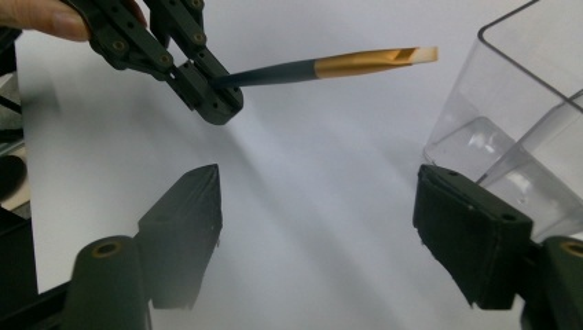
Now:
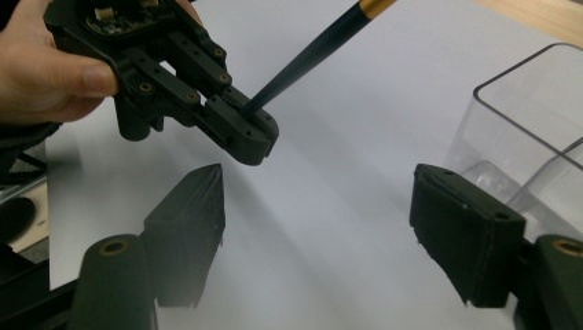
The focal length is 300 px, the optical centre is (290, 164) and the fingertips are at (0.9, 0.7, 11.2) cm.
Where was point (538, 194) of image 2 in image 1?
[533, 151]
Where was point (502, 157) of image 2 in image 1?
[501, 111]
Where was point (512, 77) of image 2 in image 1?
[524, 16]
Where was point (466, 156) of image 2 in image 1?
[463, 111]
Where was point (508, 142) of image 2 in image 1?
[509, 92]
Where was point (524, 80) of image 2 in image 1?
[537, 20]
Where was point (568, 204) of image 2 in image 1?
[565, 160]
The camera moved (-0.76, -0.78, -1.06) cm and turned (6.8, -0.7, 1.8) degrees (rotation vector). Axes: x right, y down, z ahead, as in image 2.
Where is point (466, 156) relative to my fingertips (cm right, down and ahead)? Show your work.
In image 1: (463, 111)
Lens distortion: small
With the camera's turn undone = (463, 111) rotated by (-6.8, 0.7, -1.8) degrees = (464, 141)
Shift in y = 141 − 156 = -15 px
Pixels from centre = 141 − 164 = -23 px
Depth = (focal length × move down − pixels from centre × move ahead) / shift = (300 × (-0.78) − (-23) × (-1.06)) / (-15) = (-234 − 24.38) / (-15) = -258.38 / (-15) = 17.2 cm
Right of the camera = (x − centre x) × depth / focal length = (466 − 290) × 17.2 / 300 = 10.1 cm
Down from the camera = (y − centre y) × depth / focal length = (156 − 164) × 17.2 / 300 = -0.5 cm
Offset = (right, down, depth) − fingertips = (10.1, -0.5, 17.2) − (0.9, 0.7, 11.2) = (9.2, -1.2, 6.0) cm
Between the fingers? no
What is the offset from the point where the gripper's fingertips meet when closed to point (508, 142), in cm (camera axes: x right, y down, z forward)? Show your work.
In image 1: (509, 92)
Lens distortion: small
With the camera's turn undone = (509, 92) rotated by (-6.8, 0.7, -1.8) degrees = (508, 122)
Shift in y = 122 − 142 = -20 px
Pixels from centre = 122 − 164 = -42 px
Depth = (focal length × move down − pixels from centre × move ahead) / shift = (300 × (-0.78) − (-42) × (-1.06)) / (-20) = (-234 − 44.52) / (-20) = -278.52 / (-20) = 13.9 cm
Right of the camera = (x − centre x) × depth / focal length = (508 − 290) × 13.9 / 300 = 10.1 cm
Down from the camera = (y − centre y) × depth / focal length = (142 − 164) × 13.9 / 300 = -1.0 cm
Offset = (right, down, depth) − fingertips = (10.1, -1.0, 13.9) − (0.9, 0.7, 11.2) = (9.2, -1.7, 2.7) cm
Between the fingers? no
